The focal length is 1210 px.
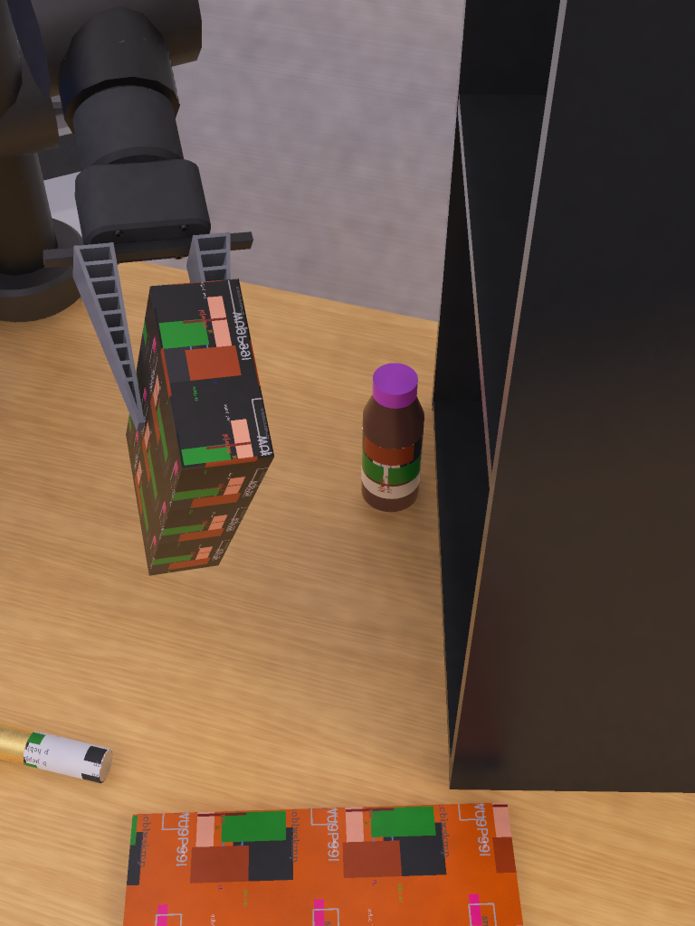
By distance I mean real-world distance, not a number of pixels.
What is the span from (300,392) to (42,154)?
68.85 inches

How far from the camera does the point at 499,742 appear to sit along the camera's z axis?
0.684m

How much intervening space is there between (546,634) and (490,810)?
0.517 feet

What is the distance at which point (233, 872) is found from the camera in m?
0.679

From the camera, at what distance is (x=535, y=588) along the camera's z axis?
1.871ft

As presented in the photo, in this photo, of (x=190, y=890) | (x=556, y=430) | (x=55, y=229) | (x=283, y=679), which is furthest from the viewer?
(x=55, y=229)

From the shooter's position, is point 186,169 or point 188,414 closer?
point 188,414

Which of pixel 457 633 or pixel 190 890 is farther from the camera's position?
pixel 457 633

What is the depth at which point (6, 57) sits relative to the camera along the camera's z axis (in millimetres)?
829

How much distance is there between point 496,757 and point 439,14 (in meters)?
0.753

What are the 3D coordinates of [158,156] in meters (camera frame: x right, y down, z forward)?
(-0.098, -0.159, 0.624)

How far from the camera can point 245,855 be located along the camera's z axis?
68.5 centimetres

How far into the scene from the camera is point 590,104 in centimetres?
37.5

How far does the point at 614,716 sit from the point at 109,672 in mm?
324

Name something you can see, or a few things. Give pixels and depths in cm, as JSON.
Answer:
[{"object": "box", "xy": [196, 424], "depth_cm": 50.3}]

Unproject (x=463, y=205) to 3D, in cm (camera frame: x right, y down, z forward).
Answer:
(7.6, -16.9, 79.1)

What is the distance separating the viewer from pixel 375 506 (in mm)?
871

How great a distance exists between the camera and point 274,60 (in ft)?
4.078
